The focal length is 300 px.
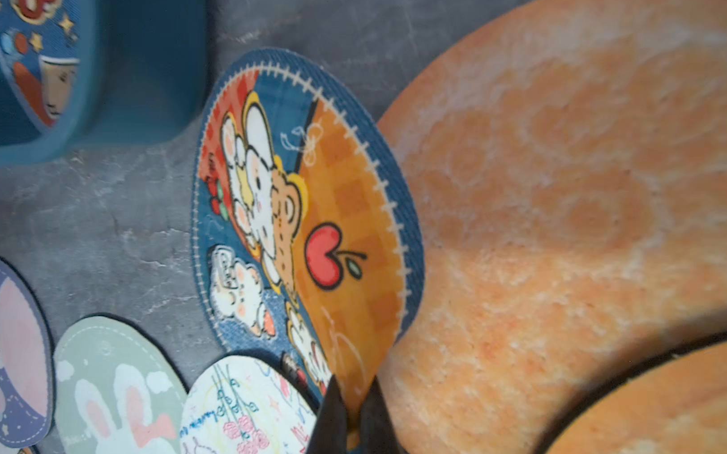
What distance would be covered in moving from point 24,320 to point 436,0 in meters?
0.382

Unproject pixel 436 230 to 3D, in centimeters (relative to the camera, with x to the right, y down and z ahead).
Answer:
(3.1, 0.1, 13.3)

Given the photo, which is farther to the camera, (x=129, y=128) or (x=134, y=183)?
(x=134, y=183)

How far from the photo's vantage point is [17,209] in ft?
0.755

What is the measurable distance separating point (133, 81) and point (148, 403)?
0.684 ft

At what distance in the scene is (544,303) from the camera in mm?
125

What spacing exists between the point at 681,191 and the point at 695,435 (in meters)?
0.083

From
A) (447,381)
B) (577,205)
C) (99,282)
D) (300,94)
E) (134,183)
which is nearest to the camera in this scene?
(300,94)

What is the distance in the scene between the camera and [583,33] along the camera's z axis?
0.112 m

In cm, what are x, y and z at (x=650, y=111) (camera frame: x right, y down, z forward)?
(9.7, -3.7, 10.9)

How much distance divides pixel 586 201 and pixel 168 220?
0.713 ft

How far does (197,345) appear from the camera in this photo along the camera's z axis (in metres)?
0.191

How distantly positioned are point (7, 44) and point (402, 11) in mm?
293

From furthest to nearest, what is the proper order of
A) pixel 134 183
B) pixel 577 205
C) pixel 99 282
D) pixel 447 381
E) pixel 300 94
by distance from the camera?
1. pixel 99 282
2. pixel 134 183
3. pixel 447 381
4. pixel 577 205
5. pixel 300 94

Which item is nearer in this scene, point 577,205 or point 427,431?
point 577,205

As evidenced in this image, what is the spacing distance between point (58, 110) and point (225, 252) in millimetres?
173

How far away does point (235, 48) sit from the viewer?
15.6 cm

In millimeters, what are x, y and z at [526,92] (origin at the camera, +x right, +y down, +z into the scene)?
(62, -48, 119)

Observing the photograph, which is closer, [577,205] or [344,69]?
[577,205]

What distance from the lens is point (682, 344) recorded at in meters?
0.115

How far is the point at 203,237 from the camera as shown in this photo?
0.164 metres

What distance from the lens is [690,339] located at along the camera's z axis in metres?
0.114

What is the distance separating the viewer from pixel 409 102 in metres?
0.131
